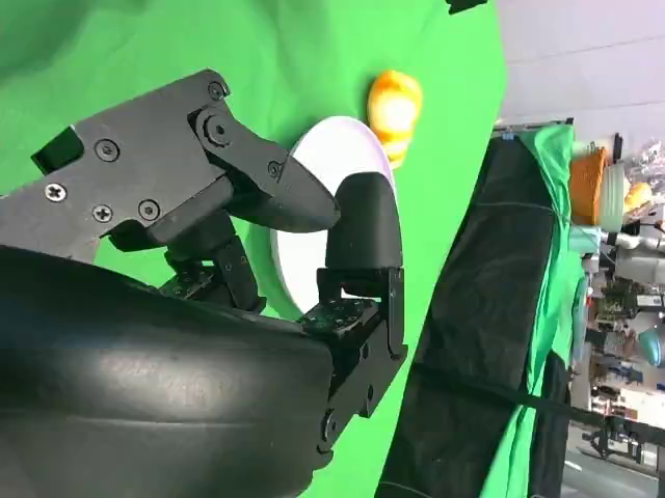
Find a plate. Give the pixel, then the depth in inches.
(x=338, y=145), 16 in
distance camera the spot at (x=369, y=200)
Answer in a sentence.
The spot at (x=369, y=200) sits 6 in from the camera.
